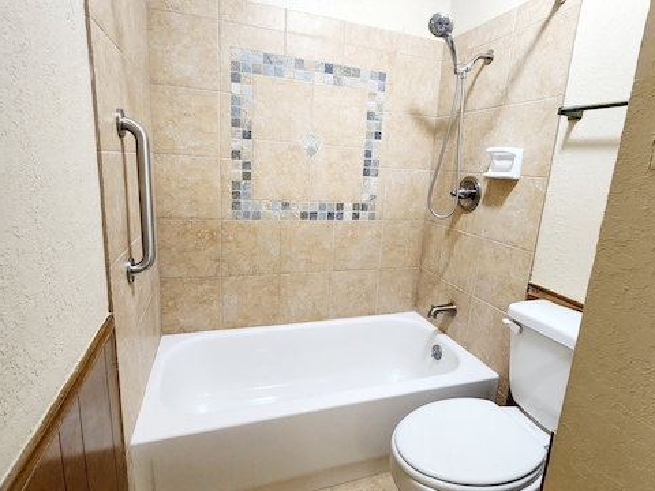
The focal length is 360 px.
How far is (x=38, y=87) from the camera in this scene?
55cm

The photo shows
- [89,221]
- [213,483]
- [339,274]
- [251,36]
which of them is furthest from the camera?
[339,274]

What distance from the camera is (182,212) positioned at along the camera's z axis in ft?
5.45

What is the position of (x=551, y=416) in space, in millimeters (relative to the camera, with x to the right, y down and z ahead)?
(768, 585, 1195)

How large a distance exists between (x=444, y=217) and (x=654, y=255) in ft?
4.25

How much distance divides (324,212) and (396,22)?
1.01 m

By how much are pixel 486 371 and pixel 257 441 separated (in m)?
1.00

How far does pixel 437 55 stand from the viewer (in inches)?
72.5

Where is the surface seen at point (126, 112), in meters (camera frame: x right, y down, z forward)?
(-0.61, -0.40, 1.10)

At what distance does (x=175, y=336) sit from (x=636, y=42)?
82.1 inches

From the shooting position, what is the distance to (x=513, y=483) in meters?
0.99

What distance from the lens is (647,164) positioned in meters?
0.43

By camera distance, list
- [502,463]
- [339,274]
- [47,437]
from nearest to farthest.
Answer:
[47,437], [502,463], [339,274]

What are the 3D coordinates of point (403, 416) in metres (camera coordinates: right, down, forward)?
(0.31, 0.71, 1.46)

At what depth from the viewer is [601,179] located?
1.11 metres

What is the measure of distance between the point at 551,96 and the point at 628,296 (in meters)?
1.08

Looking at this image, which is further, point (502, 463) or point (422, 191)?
point (422, 191)

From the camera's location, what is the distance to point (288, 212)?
70.7 inches

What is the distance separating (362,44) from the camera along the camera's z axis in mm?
1728

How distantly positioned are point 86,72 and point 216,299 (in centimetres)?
123

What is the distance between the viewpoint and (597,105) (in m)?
1.06

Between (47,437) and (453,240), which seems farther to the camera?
(453,240)

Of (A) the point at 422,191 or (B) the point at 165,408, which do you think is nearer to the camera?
(B) the point at 165,408
